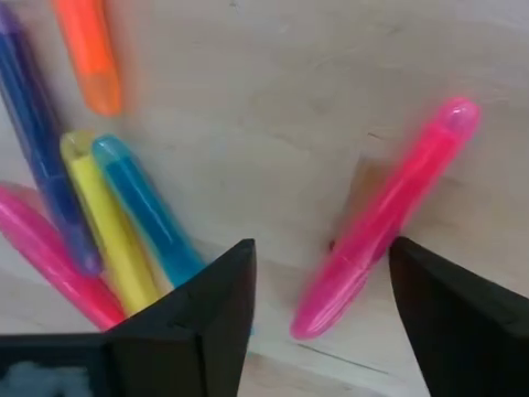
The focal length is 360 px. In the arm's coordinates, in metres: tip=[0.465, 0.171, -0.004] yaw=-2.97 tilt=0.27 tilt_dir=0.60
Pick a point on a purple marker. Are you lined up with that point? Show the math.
Purple marker: pixel (0, 29)
Spot straight below the gripper: (329, 257)
Error right in the image ~ -0.092 m
Error up in the image ~ 0.063 m
Image right, in the arm's axes = (cos(yaw), sin(yaw)) = (cos(-2.97), sin(-2.97)) = (-0.985, -0.171)
Image up, in the arm's axes = (-sin(yaw), cos(yaw)) = (0.171, -0.985)
Move = error right * image right + error up * image up = -0.092 * (-0.985, -0.171) + 0.063 * (0.171, -0.985) = (0.101, -0.046) m
Target = tip + move = (0.465, 0.171) + (0.101, -0.046) = (0.566, 0.125) m
Distance to move = sqrt(0.101**2 + (-0.046)**2) = 0.111 m
Lined up (within 0.02 m)? 0.111 >= 0.02, so no
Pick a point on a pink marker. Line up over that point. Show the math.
Pink marker: pixel (362, 246)
Spot straight below the gripper: (329, 257)
Error right in the image ~ 0.009 m
Error up in the image ~ 0.008 m
Image right, in the arm's axes = (cos(yaw), sin(yaw)) = (cos(-2.97), sin(-2.97)) = (-0.985, -0.171)
Image up, in the arm's axes = (-sin(yaw), cos(yaw)) = (0.171, -0.985)
Move = error right * image right + error up * image up = 0.009 * (-0.985, -0.171) + 0.008 * (0.171, -0.985) = (-0.007, -0.009) m
Target = tip + move = (0.465, 0.171) + (-0.007, -0.009) = (0.458, 0.162) m
Distance to move = sqrt((-0.007)**2 + (-0.009)**2) = 0.011 m
Lined up to begin with (within 0.02 m)? 0.011 < 0.02, so yes
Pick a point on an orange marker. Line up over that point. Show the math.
Orange marker: pixel (100, 75)
Spot straight below the gripper: (329, 257)
Error right in the image ~ -0.063 m
Error up in the image ~ 0.051 m
Image right, in the arm's axes = (cos(yaw), sin(yaw)) = (cos(-2.97), sin(-2.97)) = (-0.985, -0.171)
Image up, in the arm's axes = (-sin(yaw), cos(yaw)) = (0.171, -0.985)
Move = error right * image right + error up * image up = -0.063 * (-0.985, -0.171) + 0.051 * (0.171, -0.985) = (0.071, -0.039) m
Target = tip + move = (0.465, 0.171) + (0.071, -0.039) = (0.536, 0.132) m
Distance to move = sqrt(0.071**2 + (-0.039)**2) = 0.081 m
Lined up to begin with (within 0.02 m)? 0.081 >= 0.02, so no
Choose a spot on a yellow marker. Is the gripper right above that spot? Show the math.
Yellow marker: pixel (112, 227)
Spot straight below the gripper: (329, 257)
Error right in the image ~ -0.071 m
Error up in the image ~ 0.003 m
Image right, in the arm's axes = (cos(yaw), sin(yaw)) = (cos(-2.97), sin(-2.97)) = (-0.985, -0.171)
Image up, in the arm's axes = (-sin(yaw), cos(yaw)) = (0.171, -0.985)
Move = error right * image right + error up * image up = -0.071 * (-0.985, -0.171) + 0.003 * (0.171, -0.985) = (0.070, 0.009) m
Target = tip + move = (0.465, 0.171) + (0.070, 0.009) = (0.535, 0.180) m
Distance to move = sqrt(0.070**2 + 0.009**2) = 0.071 m
Lined up (within 0.02 m)? 0.071 >= 0.02, so no
